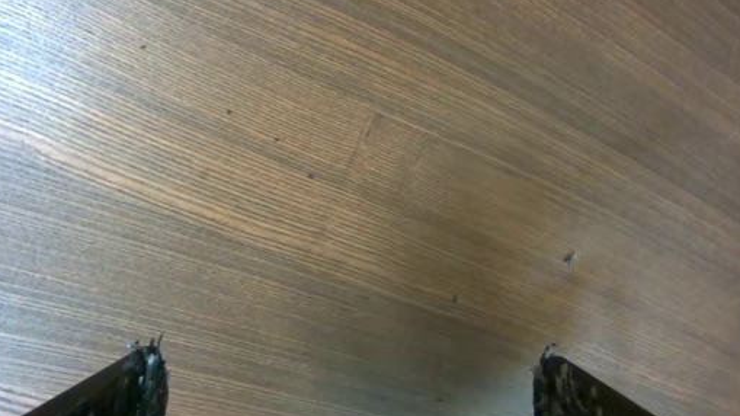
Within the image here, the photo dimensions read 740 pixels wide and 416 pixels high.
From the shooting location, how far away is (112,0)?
0.786 ft

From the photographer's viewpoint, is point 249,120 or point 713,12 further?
point 713,12

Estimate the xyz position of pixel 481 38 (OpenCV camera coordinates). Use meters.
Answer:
(0.071, -0.108, 0.302)

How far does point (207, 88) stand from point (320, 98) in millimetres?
64

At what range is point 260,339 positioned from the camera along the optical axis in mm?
286

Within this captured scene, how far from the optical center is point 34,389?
252 mm

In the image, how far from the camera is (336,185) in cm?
28.7

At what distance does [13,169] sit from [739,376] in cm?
56.0

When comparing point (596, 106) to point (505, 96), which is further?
point (596, 106)

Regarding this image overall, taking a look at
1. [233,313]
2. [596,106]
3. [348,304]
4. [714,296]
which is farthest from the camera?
[714,296]

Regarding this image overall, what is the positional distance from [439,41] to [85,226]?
0.232 m

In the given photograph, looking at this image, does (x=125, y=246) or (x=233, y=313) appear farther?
(x=233, y=313)

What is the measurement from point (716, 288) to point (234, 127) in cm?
39.9

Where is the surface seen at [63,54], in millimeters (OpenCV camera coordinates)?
(-157, -79, 236)

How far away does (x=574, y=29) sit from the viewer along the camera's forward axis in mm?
321

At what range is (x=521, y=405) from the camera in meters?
0.349

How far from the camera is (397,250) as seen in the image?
0.998 ft

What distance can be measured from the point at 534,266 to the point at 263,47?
23.2 centimetres

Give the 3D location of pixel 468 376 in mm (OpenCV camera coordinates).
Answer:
(69, 118, 332)

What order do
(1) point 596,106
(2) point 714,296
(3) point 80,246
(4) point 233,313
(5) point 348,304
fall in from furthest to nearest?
(2) point 714,296 > (1) point 596,106 > (5) point 348,304 > (4) point 233,313 > (3) point 80,246

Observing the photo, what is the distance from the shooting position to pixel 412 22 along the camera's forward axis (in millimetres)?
287

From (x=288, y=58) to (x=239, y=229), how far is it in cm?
10.2

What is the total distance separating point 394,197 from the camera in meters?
0.299
